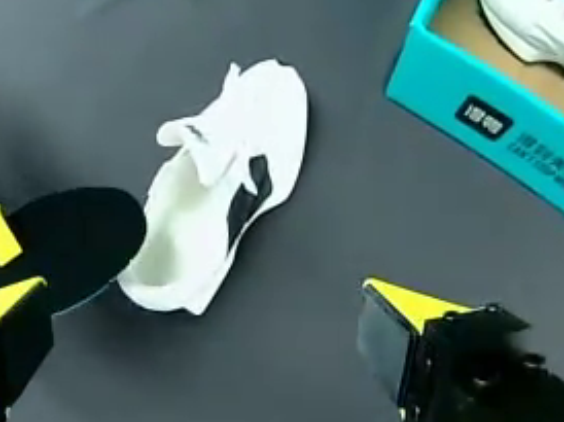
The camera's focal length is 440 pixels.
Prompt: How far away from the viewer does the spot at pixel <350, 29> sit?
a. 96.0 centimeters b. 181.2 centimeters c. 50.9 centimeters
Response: c.

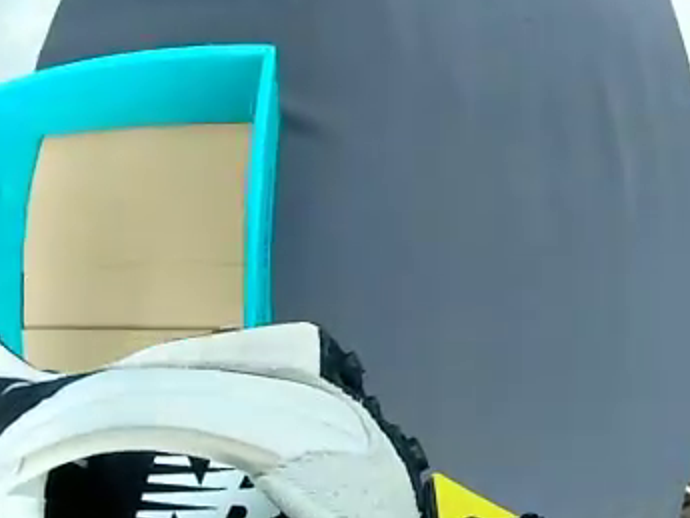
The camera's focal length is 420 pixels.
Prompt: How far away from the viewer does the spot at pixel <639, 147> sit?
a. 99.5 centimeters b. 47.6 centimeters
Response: b.

